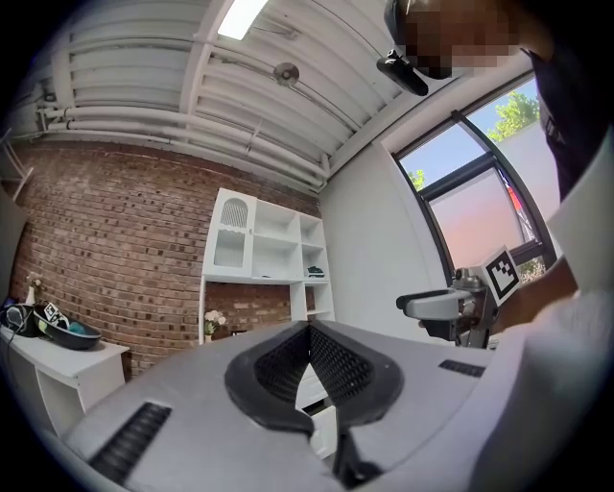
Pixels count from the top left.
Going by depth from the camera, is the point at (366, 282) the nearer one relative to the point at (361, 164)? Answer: Yep
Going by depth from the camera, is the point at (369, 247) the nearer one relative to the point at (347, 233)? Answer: Yep
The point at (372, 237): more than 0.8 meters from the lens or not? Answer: Yep
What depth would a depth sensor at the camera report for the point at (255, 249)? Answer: 1.29 meters
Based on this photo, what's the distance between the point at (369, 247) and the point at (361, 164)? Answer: 1.12 meters
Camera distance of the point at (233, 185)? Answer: 1.47 meters
